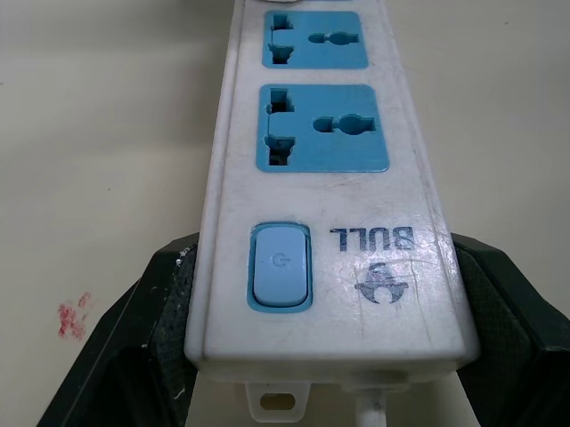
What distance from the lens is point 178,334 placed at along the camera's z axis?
0.067 m

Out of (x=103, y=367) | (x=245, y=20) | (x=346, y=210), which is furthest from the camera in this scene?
(x=245, y=20)

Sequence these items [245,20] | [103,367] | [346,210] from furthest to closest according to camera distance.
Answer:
[245,20], [346,210], [103,367]

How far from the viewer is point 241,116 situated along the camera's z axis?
0.096 meters

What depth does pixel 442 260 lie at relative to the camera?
2.90 inches

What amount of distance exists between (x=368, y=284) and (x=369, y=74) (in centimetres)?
6.7

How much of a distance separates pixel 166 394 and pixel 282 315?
0.025 metres

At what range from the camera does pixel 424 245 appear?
75 millimetres

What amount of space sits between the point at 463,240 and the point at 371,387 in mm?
39

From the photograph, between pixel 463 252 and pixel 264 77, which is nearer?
pixel 463 252

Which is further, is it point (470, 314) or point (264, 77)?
point (264, 77)

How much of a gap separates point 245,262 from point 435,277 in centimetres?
3.9

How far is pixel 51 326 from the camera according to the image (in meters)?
0.097

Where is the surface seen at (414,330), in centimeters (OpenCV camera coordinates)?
(2.5, 2.2, 6.6)

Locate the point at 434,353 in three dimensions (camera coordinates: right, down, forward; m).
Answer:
(0.028, 0.026, 0.065)

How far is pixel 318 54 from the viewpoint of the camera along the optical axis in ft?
0.359

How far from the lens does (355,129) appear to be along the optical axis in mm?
98

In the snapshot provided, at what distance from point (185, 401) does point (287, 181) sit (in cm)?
5.2

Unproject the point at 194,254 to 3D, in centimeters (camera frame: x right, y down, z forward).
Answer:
(-2.0, 0.9, 7.8)

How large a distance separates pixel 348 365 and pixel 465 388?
2.9 centimetres

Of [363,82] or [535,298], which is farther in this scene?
[363,82]

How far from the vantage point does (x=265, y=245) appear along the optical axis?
74mm

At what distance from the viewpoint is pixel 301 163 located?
0.087 metres
